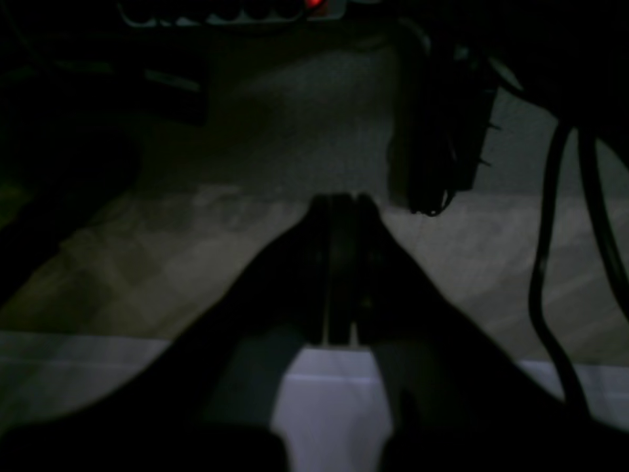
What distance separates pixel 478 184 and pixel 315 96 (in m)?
0.388

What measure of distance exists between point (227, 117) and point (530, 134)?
1.911ft

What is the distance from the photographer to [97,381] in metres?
1.129

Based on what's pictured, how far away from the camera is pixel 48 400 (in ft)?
3.605

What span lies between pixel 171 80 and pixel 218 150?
0.175m

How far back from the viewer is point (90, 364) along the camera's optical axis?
3.738 ft

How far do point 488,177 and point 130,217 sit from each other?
0.809 m

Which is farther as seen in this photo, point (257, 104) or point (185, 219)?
point (185, 219)

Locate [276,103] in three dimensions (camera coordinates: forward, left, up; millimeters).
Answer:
(653, 68, 241)

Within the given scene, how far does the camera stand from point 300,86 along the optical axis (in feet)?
2.070

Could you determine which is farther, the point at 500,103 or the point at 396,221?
the point at 396,221

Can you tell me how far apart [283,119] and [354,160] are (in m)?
0.160

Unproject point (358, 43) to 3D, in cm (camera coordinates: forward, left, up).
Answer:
(58.0, -7.3, 31.5)

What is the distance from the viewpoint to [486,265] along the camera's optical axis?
879 mm

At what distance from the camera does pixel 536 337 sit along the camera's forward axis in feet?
3.412

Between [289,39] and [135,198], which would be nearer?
[289,39]

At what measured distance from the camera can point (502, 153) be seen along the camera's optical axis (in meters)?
0.697

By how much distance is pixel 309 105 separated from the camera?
652 mm

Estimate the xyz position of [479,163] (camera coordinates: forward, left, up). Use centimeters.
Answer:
(70.1, -33.2, 14.6)

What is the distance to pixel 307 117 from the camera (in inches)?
26.25

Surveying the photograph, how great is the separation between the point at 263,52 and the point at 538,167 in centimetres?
58.0
